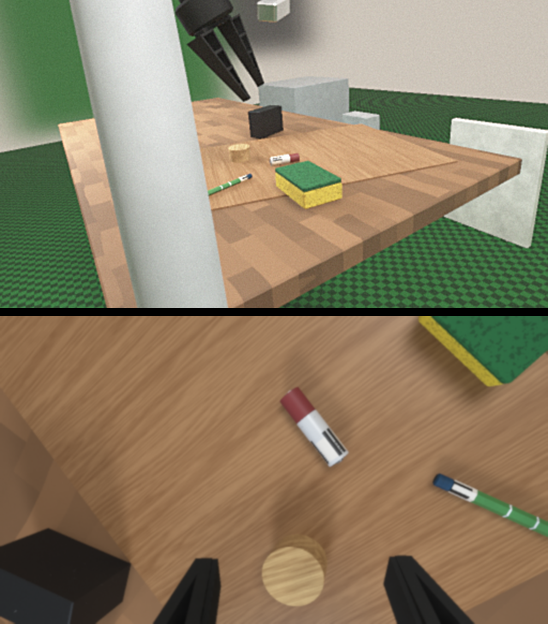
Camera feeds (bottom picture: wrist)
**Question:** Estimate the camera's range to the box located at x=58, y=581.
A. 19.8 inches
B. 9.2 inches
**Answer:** B. 9.2 inches

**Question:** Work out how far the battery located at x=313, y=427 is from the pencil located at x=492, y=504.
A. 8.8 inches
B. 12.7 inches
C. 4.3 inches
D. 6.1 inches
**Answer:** C. 4.3 inches

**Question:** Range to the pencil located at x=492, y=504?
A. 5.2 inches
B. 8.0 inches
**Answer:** B. 8.0 inches

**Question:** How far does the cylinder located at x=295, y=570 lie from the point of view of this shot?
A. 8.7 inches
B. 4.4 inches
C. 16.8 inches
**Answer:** A. 8.7 inches

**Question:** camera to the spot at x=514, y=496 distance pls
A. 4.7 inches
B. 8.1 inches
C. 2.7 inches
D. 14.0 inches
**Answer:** B. 8.1 inches

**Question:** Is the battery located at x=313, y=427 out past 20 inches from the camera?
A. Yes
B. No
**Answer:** B. No

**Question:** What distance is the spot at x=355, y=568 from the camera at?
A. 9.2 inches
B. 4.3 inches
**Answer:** A. 9.2 inches

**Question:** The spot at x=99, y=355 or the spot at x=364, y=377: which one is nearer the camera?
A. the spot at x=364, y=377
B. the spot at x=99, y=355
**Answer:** A. the spot at x=364, y=377

